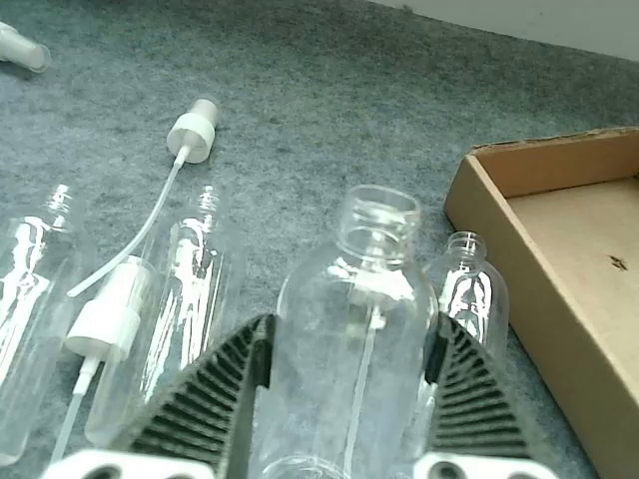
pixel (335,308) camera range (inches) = 5
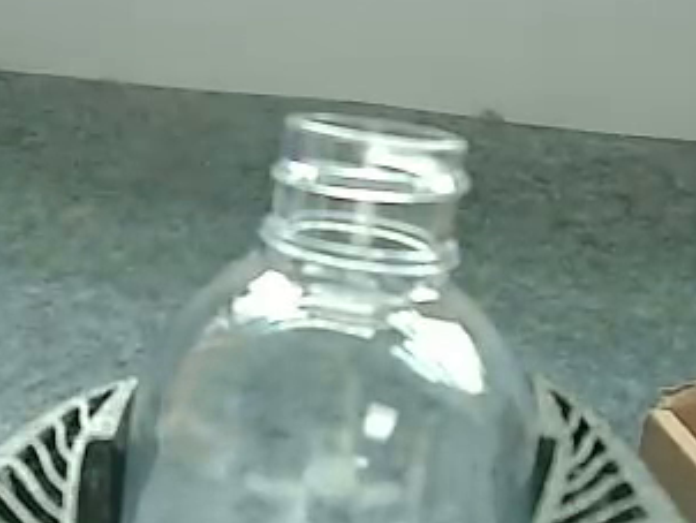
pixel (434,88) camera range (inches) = 19
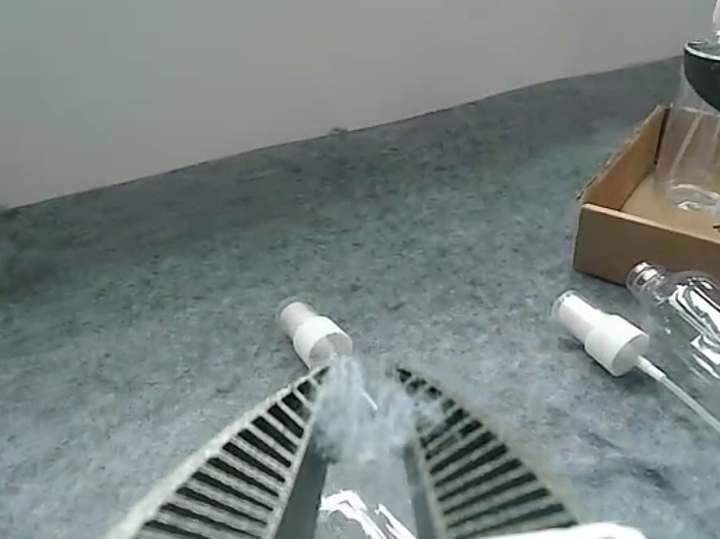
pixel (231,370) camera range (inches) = 12
